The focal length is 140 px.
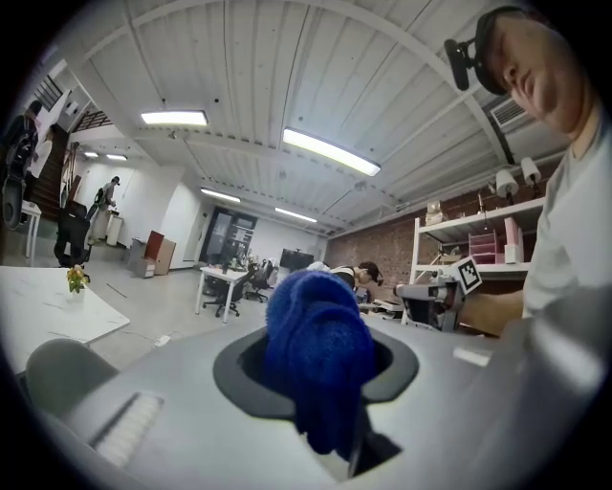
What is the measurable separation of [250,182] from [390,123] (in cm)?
324.4

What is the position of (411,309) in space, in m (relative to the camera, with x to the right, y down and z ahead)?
(0.219, 0.142, 0.255)

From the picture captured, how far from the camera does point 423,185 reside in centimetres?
195.5

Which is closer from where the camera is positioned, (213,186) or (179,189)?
(179,189)

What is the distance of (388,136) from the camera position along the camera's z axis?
139.1 centimetres

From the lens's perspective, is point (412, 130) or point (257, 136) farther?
point (257, 136)

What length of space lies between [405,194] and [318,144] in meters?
1.991

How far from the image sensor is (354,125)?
55.16 inches

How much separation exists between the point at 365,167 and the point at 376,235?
1928 millimetres

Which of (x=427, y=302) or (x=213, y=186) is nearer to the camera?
(x=427, y=302)

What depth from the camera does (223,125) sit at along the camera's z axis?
165.1 cm

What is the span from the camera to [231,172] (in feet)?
9.957

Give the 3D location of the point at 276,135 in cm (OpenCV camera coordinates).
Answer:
(-47.4, -158.3, 179.4)

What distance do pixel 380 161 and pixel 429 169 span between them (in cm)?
77.1

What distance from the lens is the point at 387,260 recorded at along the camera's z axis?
258.3 cm

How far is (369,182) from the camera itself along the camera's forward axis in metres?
2.387

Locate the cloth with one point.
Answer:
[317, 349]

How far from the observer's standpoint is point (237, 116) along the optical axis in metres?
1.480
